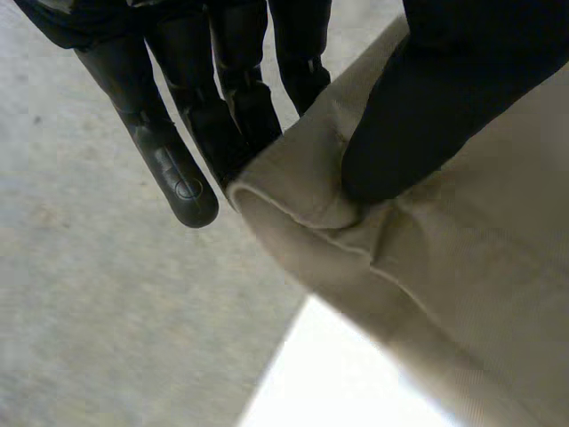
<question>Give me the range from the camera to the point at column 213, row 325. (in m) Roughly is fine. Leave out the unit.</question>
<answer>0.55</answer>
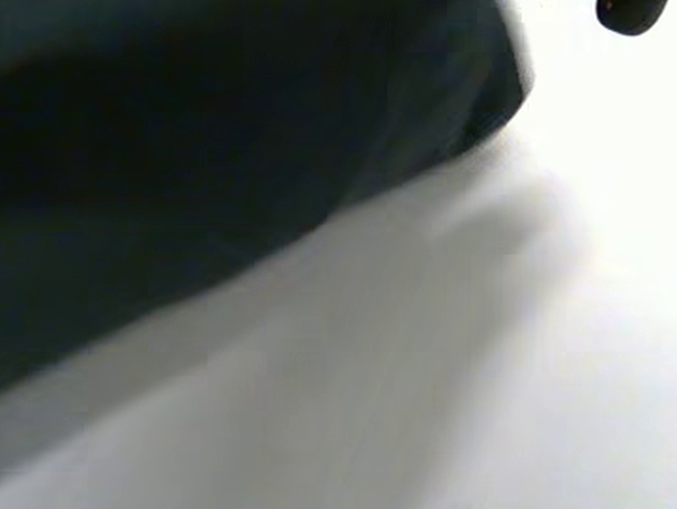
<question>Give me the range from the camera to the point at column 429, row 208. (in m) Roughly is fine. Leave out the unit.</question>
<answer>0.20</answer>
